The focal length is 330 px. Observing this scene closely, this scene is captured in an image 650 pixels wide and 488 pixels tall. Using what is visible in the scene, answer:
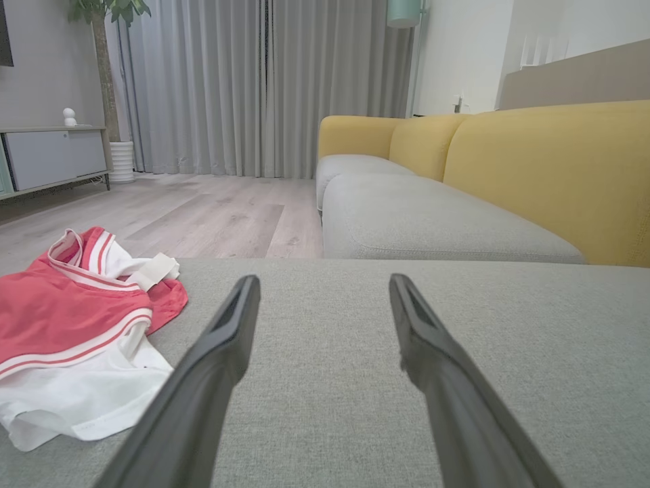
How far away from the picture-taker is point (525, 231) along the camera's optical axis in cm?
80.3

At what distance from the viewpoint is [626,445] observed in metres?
0.215

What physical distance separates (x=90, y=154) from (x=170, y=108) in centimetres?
136.0

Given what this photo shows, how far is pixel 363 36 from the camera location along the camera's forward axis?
11.241 feet

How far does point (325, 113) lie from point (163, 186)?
1816 mm

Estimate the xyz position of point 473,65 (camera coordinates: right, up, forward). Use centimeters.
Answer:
(94.2, 113.1, 212.0)

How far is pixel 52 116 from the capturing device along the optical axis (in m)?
2.484

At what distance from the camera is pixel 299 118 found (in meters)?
3.648

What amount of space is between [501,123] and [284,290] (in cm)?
125.0

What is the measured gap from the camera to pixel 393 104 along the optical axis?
3633 mm

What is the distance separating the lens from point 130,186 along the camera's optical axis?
2.881m

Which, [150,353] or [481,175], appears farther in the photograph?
[481,175]

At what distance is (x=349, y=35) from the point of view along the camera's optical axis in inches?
134.56

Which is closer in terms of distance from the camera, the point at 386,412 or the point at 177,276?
the point at 386,412

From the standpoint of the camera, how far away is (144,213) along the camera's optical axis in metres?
2.113

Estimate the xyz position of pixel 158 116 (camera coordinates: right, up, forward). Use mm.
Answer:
(-1786, 1374, 3569)

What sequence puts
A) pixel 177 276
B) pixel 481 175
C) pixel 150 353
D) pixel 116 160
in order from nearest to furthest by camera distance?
pixel 150 353
pixel 177 276
pixel 481 175
pixel 116 160

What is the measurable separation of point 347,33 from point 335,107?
0.707 metres

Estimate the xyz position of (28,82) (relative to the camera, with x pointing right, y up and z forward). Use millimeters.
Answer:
(-2073, 1135, 2249)

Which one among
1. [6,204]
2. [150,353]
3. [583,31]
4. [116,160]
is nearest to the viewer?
[150,353]

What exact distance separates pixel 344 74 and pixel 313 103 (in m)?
0.435

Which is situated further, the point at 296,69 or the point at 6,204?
the point at 296,69

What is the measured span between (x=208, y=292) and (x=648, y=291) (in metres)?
0.592
